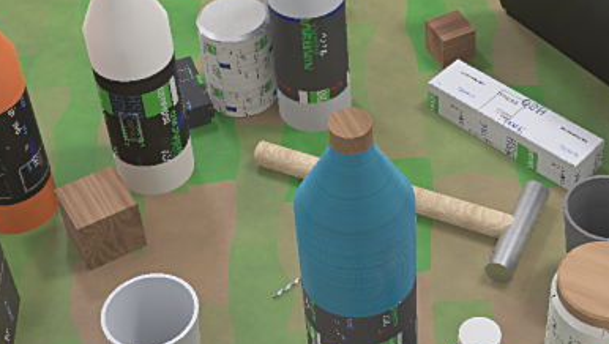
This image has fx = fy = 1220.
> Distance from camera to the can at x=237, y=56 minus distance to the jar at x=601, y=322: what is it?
The depth of the can at x=237, y=56 exceeds that of the jar at x=601, y=322 by 28.7 cm.
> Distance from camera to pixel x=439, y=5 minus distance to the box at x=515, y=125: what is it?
The depth of pixel x=439, y=5 exceeds that of the box at x=515, y=125 by 20.1 cm.
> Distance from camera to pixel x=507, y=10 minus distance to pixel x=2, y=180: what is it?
The depth of pixel x=507, y=10 exceeds that of pixel x=2, y=180 by 22.6 cm.
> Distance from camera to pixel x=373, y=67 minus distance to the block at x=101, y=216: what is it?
The depth of pixel x=373, y=67 exceeds that of the block at x=101, y=216 by 20.8 cm.
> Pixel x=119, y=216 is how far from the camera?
Pixel x=119, y=216 is at a depth of 113.0 cm.
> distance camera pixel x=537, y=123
In camera coordinates, pixel x=537, y=123 has a depth of 119.6 cm.
